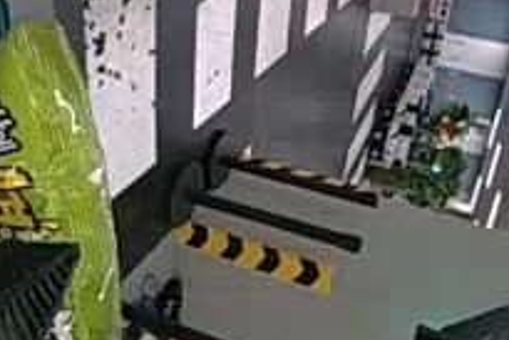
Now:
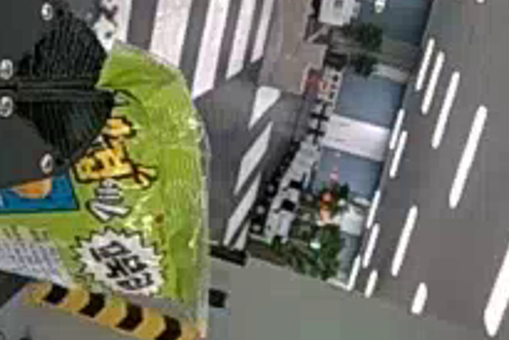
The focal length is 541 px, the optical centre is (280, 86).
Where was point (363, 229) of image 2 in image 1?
[485, 149]
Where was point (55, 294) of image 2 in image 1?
[197, 238]
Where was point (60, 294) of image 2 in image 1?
[201, 238]
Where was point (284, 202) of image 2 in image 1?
[401, 126]
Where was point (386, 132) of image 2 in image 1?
[506, 48]
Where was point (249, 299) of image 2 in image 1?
[383, 242]
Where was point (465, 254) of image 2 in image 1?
out of view
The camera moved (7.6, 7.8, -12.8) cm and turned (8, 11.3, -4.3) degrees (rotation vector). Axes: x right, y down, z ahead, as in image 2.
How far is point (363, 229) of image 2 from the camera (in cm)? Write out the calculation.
Match in image 1: (485, 149)
Lens distortion: small
With the camera's turn undone = (485, 149) rotated by (-8, -11.3, 4.3) degrees = (366, 233)
Shift in y = 233 − 229 = 4 px, too small to triangulate
Estimated depth ≈ 1435.9 cm
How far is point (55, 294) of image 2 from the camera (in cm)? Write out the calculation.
Match in image 1: (197, 238)
Lens distortion: small
With the camera's turn undone = (197, 238) rotated by (-8, -11.3, 4.3) degrees = (59, 323)
Shift in y = 323 − 294 = 29 px
Pixels from centre = 323 − 86 = 237 px
Depth = (focal length × move down − pixels from centre × move ahead) ÷ shift = (541 × 7.8 − 237 × (-12.8)) ÷ 29 = (4219.8 − (-3033.6)) ÷ 29 = 7253.4 ÷ 29 = 250.1 cm
